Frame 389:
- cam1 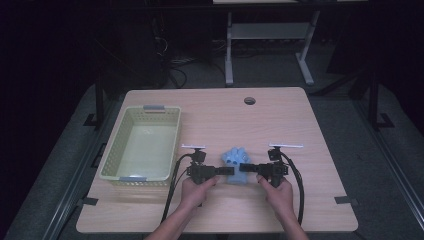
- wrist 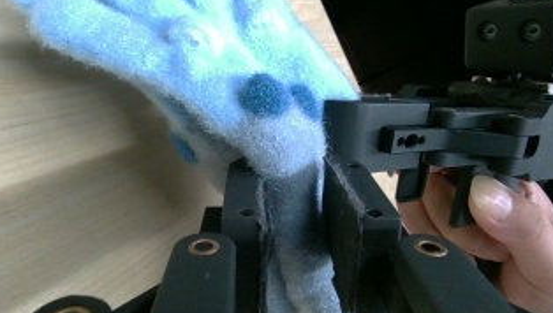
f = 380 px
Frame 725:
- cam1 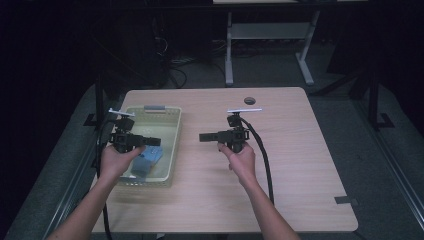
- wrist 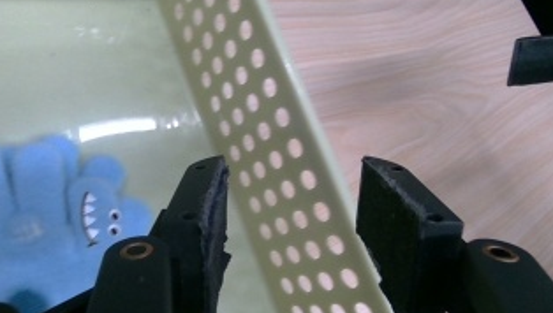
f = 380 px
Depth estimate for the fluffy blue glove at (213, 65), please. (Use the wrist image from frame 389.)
9.1 centimetres

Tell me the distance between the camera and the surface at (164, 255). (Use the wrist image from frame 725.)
6.6 centimetres

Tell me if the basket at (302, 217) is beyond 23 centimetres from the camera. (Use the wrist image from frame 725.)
no

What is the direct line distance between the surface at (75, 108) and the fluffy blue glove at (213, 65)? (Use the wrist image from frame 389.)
5.8 centimetres

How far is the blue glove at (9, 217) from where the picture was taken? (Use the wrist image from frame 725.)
15.0 centimetres

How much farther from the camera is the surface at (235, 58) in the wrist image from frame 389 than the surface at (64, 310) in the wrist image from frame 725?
3.2 centimetres

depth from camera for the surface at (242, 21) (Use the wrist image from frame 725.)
18.0 centimetres

